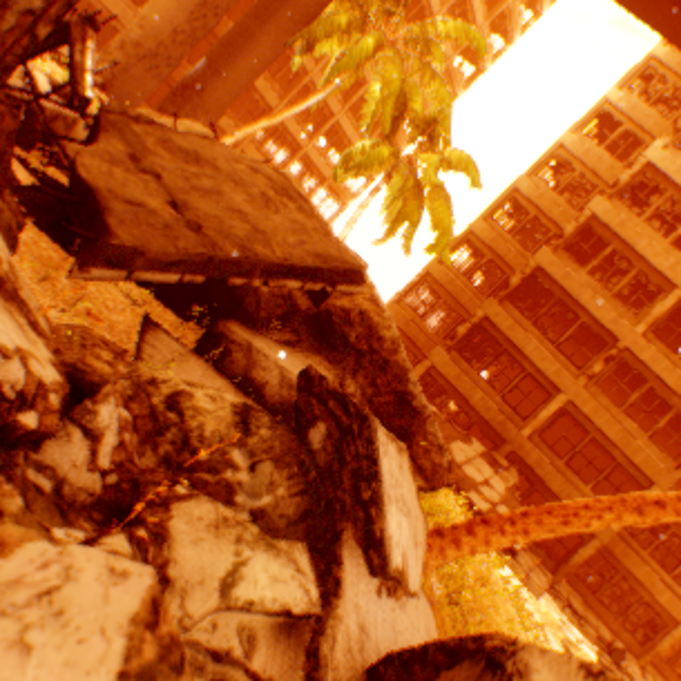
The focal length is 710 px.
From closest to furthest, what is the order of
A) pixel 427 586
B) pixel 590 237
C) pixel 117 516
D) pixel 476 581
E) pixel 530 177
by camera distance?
pixel 117 516, pixel 427 586, pixel 476 581, pixel 590 237, pixel 530 177

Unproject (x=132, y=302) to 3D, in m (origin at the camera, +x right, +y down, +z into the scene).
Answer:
(-2.22, -0.38, 7.74)

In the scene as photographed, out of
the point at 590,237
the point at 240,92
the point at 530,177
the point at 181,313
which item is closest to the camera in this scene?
the point at 181,313

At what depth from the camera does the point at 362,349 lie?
964cm

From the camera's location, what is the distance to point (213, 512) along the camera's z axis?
4051 millimetres

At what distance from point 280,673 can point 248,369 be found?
4.36m

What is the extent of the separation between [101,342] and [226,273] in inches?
81.6

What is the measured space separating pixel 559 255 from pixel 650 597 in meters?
15.4

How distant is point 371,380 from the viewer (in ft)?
32.2

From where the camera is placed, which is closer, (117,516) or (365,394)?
(117,516)

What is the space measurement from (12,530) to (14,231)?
5204 mm

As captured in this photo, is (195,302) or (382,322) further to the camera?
(382,322)

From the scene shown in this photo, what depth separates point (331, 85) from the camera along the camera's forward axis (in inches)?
997

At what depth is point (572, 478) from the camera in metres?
27.7

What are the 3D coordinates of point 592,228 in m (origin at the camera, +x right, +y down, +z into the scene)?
(10.44, -4.52, 29.65)

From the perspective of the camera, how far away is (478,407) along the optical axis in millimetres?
29220

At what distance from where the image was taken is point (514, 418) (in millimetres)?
28889

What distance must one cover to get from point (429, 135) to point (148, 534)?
22.0 metres

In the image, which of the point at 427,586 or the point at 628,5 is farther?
the point at 628,5

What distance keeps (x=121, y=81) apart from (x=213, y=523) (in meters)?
20.0

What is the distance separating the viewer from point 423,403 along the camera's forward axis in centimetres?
1004

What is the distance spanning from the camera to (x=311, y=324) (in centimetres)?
1009

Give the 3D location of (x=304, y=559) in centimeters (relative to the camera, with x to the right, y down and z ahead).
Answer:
(-22, 134, 425)
